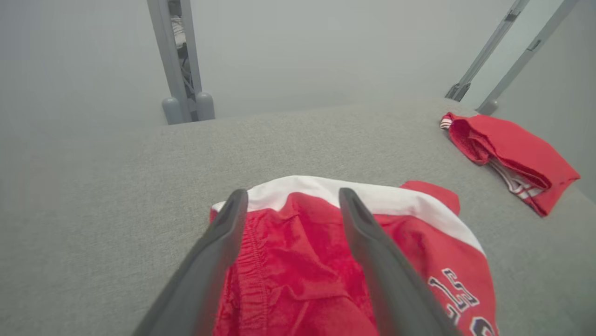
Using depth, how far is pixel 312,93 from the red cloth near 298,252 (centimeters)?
61.1 centimetres.
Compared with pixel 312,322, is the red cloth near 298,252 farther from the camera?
Yes.
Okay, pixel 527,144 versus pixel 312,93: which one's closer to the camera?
Pixel 527,144.
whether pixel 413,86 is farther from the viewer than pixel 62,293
Yes.
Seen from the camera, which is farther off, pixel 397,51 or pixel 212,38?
Pixel 397,51.
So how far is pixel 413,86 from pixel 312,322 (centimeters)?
89.4 centimetres.
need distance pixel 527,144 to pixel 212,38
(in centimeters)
61.4 centimetres.
